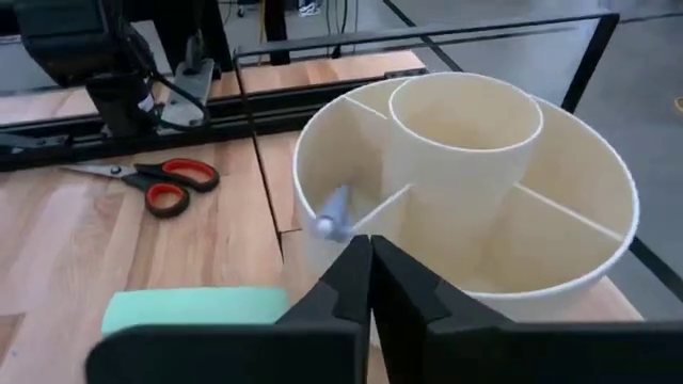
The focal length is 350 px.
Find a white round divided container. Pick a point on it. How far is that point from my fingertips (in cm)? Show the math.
Where the fingertips would meet: at (372, 252), depth ≈ 10.9 cm
White round divided container: at (489, 182), depth ≈ 14.6 cm
Ahead = object depth − fingertip depth = 14.6 − 10.9 = 3.7 cm
Right of the fingertips ≈ 5.3 cm
Down from the fingertips ≈ -2.3 cm
Straight-line distance = √(ahead² + right² + down²) = √(3.7² + 5.3² + (-2.3)²) = 6.9 cm
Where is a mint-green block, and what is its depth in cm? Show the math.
Location: (226, 304)
Edge pixels: (104, 314), (288, 301)
Size in the image = √((288 − 104)² + (314 − 301)²) = 184 px
True size ≈ 10.7 cm
Distance = focal length × true size / size in the image = 350 × 10.7 / 184 = 20.4 cm
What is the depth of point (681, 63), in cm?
240.7
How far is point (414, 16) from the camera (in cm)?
318.9
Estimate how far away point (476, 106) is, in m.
0.180
